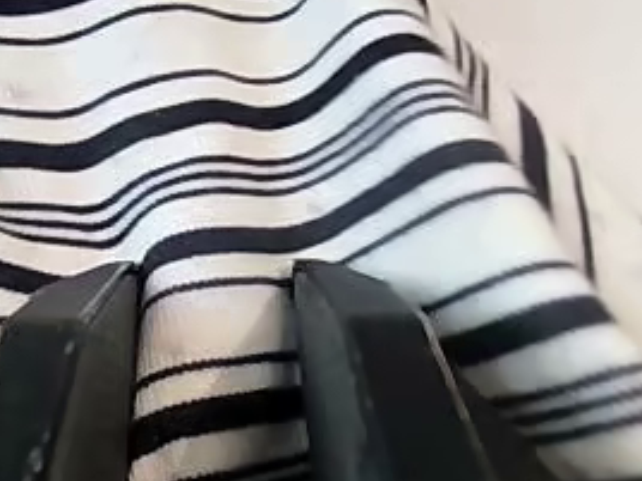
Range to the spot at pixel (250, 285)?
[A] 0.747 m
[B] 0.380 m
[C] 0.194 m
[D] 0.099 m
D
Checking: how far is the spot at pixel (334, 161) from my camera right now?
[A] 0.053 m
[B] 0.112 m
B
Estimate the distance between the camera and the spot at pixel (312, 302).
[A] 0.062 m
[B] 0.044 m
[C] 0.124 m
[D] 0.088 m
D
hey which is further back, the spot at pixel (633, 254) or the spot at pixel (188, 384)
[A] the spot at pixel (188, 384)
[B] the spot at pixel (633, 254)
B
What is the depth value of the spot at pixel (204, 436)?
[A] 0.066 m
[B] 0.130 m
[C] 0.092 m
C
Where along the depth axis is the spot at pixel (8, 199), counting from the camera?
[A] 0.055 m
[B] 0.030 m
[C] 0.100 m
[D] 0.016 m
C
